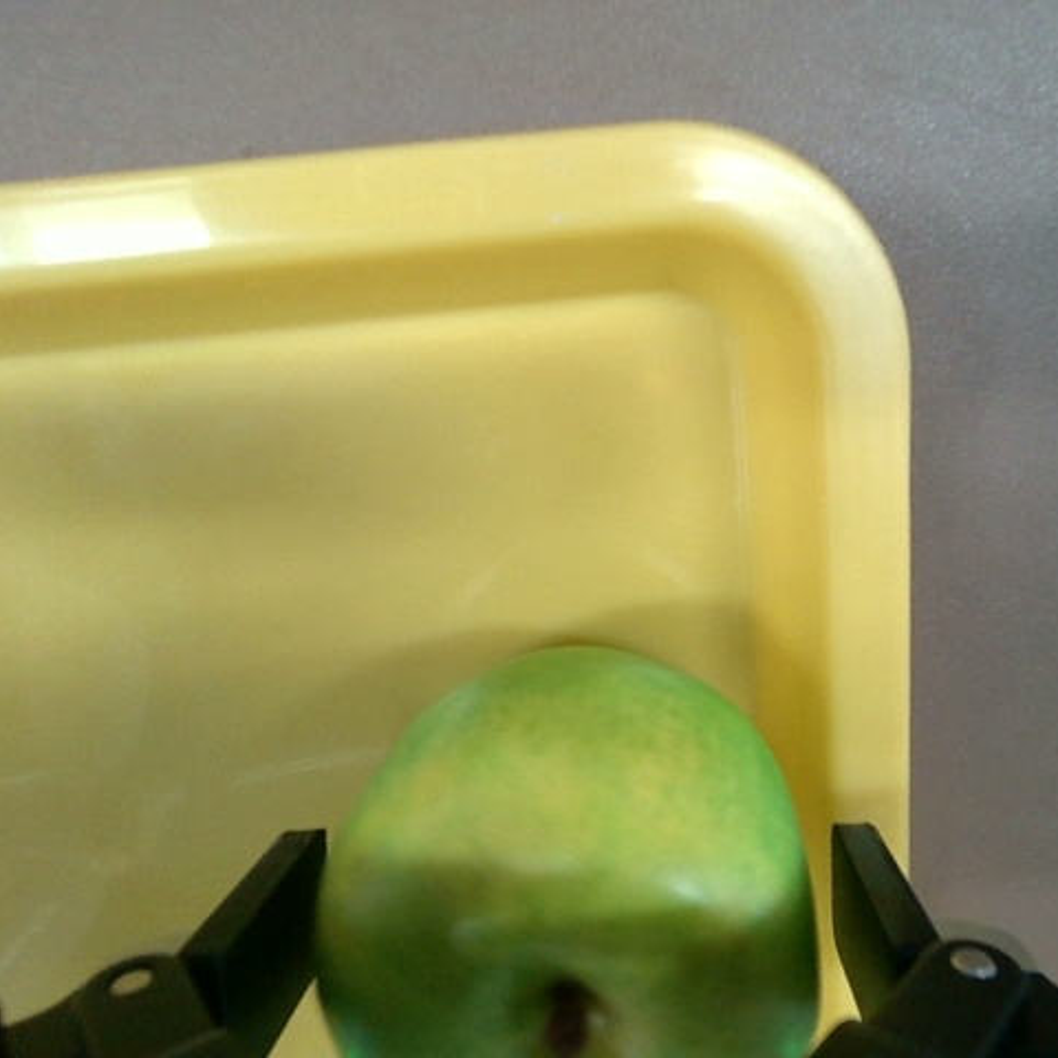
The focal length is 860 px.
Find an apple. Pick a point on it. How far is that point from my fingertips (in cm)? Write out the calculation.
Where the fingertips would meet: pixel (581, 843), depth ≈ 16.4 cm
Apple: pixel (567, 876), depth ≈ 11.0 cm
Forward = object depth − fingertip depth = 11.0 − 16.4 = -5.4 cm
Right of the fingertips ≈ 0.2 cm
Down from the fingertips ≈ -1.5 cm
Distance = √(forward² + right² + down²) = √((-5.4)² + 0.2² + (-1.5)²) = 5.6 cm
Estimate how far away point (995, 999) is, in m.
0.097
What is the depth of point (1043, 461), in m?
0.167
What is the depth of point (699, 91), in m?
0.147
